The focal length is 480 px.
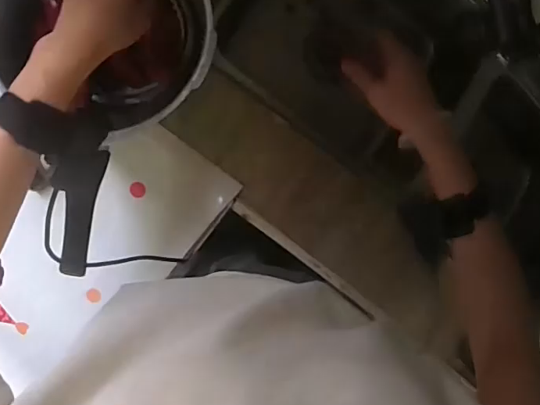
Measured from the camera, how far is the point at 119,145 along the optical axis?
57.9cm

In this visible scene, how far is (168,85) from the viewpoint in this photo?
530mm

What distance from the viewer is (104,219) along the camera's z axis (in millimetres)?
560

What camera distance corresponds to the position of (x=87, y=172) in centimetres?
47.4

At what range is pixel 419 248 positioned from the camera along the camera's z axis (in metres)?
0.476

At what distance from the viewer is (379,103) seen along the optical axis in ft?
1.537

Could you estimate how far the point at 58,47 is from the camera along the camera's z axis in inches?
12.94

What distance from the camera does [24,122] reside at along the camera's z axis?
0.475m

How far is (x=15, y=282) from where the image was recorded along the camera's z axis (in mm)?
579
